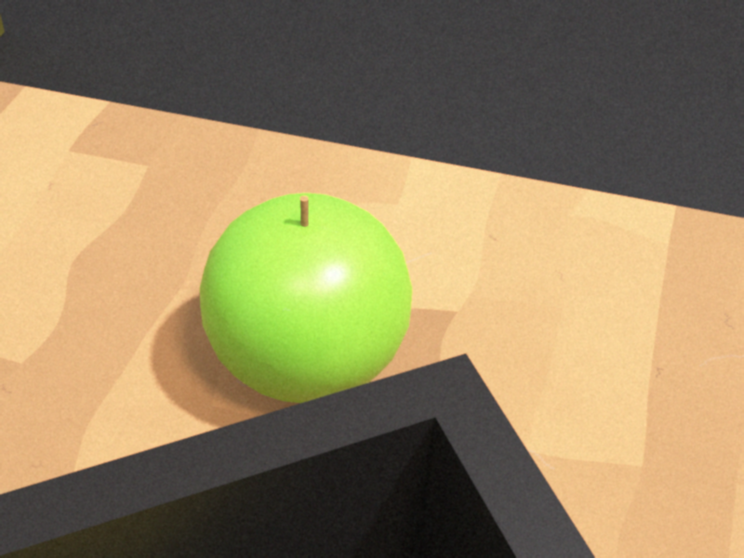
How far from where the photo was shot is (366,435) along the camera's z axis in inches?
8.43

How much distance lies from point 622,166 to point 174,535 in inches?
51.64

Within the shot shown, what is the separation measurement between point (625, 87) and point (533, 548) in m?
1.455

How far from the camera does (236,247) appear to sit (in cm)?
34.5

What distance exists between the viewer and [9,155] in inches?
18.20

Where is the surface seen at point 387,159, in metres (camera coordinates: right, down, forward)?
(0.006, -0.048, 0.466)

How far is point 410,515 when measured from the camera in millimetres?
238

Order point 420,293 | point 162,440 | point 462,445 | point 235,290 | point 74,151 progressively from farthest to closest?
point 74,151
point 420,293
point 162,440
point 235,290
point 462,445

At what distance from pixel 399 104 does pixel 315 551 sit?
1.343 metres

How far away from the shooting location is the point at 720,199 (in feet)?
4.654

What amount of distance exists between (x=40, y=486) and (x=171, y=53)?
1473 mm

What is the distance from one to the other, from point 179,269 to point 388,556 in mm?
198

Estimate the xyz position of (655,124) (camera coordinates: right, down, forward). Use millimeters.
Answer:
(372, -204, 1526)

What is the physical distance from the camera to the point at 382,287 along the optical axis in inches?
13.50

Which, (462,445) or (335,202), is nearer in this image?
(462,445)

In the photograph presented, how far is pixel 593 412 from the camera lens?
0.375 m

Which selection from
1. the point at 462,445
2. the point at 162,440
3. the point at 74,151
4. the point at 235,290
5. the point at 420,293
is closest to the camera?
the point at 462,445

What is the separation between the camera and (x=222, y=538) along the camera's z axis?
0.217m

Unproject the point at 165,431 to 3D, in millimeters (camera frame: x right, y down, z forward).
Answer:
(-65, 48, 365)

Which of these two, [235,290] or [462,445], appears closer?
[462,445]

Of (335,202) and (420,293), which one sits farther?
(420,293)

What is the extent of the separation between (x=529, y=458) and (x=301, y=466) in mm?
41

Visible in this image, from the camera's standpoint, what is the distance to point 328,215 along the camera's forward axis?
349mm
